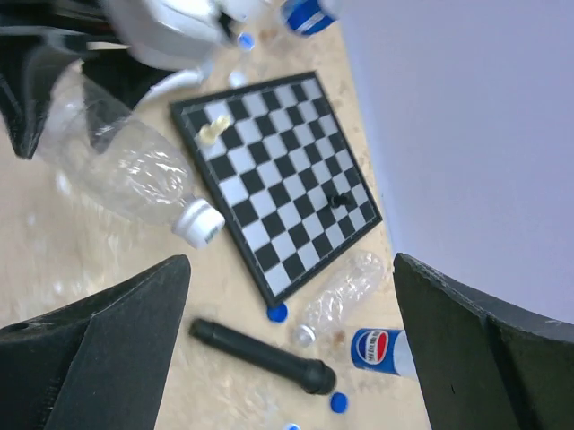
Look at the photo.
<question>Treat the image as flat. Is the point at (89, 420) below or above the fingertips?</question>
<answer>Below.</answer>
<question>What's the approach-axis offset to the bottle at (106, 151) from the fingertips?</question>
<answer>0.101 meters.</answer>
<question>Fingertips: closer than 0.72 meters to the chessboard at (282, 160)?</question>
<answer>Yes.</answer>
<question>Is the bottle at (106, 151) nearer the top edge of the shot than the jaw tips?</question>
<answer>Yes.</answer>
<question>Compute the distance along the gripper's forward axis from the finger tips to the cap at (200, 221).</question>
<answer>0.068 meters.</answer>
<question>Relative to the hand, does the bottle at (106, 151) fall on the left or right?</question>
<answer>Left.</answer>
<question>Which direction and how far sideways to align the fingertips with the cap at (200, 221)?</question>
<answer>0.061 meters to the left.</answer>
